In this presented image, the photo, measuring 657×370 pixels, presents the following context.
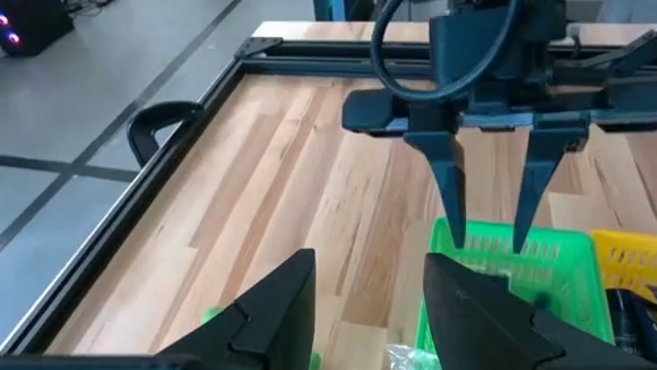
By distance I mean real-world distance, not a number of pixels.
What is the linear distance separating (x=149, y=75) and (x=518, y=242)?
9.887 feet

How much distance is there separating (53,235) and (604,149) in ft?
6.66

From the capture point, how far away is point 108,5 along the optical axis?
13.057 ft

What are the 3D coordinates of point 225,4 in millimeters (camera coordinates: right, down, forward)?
(-862, -1512, 3644)

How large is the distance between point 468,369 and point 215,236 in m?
0.38

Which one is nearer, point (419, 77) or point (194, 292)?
point (194, 292)

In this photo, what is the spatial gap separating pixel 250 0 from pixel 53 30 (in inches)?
63.81

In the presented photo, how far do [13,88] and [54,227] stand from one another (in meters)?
1.69

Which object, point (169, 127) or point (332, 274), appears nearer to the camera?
point (332, 274)

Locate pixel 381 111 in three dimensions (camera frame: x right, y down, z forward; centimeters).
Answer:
(3.5, -4.9, 28.5)

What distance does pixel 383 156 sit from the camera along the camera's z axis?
19.63 inches

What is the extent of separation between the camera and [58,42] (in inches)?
136.77

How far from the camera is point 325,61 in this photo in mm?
653

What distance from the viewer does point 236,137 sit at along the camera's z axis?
558 millimetres

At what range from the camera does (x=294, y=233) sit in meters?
0.42

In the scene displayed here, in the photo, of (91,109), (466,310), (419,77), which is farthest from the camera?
(91,109)

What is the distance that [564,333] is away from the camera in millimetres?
64

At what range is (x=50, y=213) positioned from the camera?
1.93 meters

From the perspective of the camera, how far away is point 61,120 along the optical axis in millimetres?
2568

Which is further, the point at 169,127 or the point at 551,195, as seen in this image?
the point at 169,127

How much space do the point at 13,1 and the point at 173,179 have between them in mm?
3698

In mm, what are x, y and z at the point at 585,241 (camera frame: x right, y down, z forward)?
(189, 42, 309)

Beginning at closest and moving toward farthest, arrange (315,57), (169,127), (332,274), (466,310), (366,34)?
(466,310)
(332,274)
(169,127)
(315,57)
(366,34)
